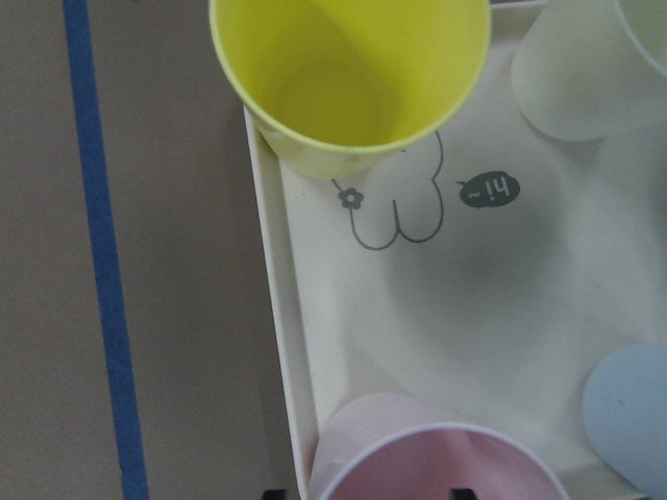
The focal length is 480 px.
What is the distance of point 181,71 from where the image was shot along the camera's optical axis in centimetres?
21.0

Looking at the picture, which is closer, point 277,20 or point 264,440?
point 277,20

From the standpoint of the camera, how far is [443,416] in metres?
0.147

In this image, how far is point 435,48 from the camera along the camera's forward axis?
0.165 metres

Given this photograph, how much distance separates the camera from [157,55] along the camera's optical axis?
8.25 inches

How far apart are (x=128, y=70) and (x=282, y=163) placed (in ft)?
0.253

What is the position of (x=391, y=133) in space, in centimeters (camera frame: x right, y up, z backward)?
(2.4, 4.9, -20.0)

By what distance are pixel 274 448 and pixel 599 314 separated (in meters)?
0.157

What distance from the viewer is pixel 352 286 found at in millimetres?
210

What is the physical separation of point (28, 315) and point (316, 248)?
0.121 meters

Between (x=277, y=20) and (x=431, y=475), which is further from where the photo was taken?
(x=431, y=475)

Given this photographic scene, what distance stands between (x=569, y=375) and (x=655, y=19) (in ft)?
0.527

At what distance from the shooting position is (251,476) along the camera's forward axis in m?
0.202

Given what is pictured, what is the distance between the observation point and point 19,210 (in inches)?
7.86

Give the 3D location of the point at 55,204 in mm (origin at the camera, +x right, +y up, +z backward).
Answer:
(-116, 20, -201)

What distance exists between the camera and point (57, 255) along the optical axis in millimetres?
200

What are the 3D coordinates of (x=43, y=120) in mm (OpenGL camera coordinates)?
(-122, 56, -203)

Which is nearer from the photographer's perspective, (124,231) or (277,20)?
(277,20)

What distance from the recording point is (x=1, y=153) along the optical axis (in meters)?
0.200

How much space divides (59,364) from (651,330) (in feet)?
0.855
